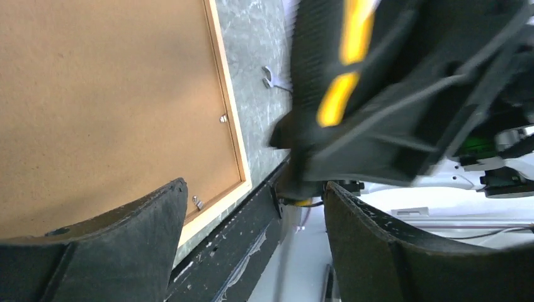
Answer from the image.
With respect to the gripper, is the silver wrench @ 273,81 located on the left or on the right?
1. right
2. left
1.
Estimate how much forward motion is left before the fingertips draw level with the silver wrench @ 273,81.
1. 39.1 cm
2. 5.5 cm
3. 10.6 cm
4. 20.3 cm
1.
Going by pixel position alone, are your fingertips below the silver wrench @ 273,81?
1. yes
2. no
1.
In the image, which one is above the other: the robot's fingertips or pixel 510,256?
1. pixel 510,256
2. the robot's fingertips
2.
